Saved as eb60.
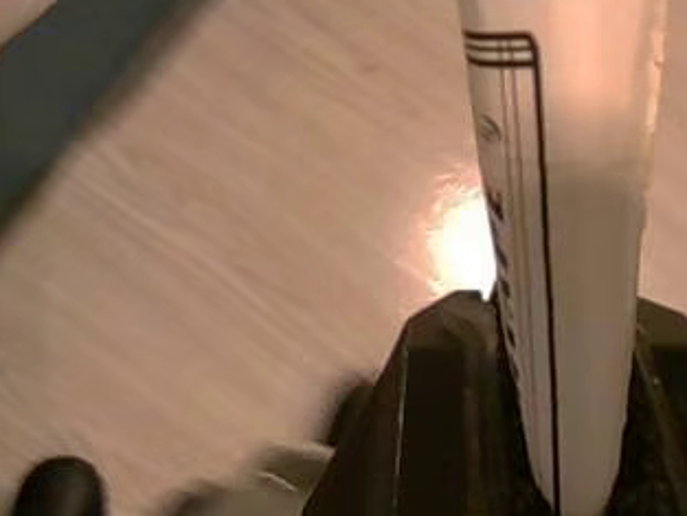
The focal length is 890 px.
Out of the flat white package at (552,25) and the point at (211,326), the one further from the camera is the point at (211,326).
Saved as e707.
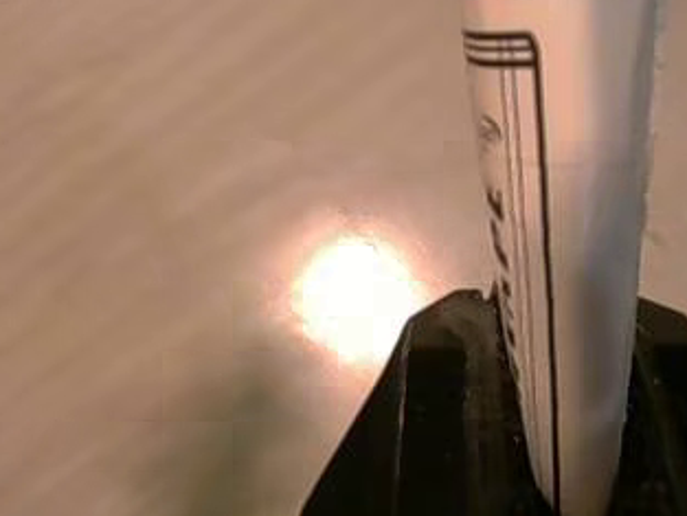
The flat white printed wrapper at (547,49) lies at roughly 2.3 inches from the camera.
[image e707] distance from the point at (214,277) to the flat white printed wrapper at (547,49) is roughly 28.6 inches
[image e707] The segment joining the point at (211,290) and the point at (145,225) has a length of 3.5 inches.
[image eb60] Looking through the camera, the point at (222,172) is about 29.0 inches away.
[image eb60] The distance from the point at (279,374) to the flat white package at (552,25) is 26.0 inches.
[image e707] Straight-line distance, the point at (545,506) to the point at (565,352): 0.5 inches.
